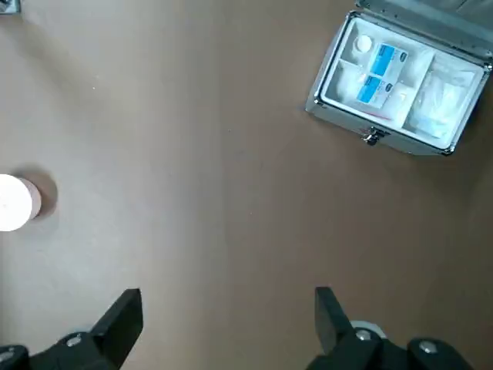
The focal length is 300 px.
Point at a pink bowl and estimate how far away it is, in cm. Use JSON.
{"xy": [11, 202], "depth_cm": 64.6}
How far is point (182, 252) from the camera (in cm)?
65.1
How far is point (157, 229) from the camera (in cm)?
64.9
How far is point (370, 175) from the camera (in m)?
0.617
